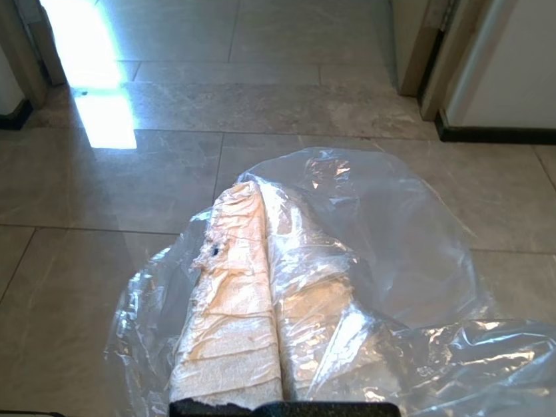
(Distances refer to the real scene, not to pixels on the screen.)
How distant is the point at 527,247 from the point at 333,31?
1.03 m

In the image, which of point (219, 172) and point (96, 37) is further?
point (96, 37)

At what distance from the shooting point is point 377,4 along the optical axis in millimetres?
1794

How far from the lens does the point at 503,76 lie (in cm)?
109.5

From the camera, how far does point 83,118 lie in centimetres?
122.1

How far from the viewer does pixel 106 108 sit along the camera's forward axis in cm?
125.6

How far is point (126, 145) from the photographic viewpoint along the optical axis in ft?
3.76

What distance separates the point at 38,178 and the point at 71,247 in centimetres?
26.5

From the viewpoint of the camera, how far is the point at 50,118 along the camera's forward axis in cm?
121.4

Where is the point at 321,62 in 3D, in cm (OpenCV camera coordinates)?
(13.9, -48.7, 148.0)

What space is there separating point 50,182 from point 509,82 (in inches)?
45.37

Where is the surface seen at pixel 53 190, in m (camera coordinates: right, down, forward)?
(-0.567, -0.047, 1.024)

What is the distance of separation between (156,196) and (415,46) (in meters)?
0.81

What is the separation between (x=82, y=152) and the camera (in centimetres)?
112.1

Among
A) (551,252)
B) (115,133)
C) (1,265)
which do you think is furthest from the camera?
(115,133)

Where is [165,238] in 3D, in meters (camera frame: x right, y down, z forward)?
(-0.257, 0.067, 0.950)

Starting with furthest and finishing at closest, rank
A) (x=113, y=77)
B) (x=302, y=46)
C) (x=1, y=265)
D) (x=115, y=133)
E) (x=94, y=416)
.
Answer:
(x=302, y=46)
(x=113, y=77)
(x=115, y=133)
(x=1, y=265)
(x=94, y=416)

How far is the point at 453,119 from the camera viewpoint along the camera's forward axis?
3.880ft

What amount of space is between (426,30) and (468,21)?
0.14 meters

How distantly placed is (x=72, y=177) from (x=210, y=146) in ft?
1.22

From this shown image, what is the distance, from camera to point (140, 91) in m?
1.32

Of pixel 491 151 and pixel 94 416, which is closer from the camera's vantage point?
pixel 94 416

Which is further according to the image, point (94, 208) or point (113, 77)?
point (113, 77)
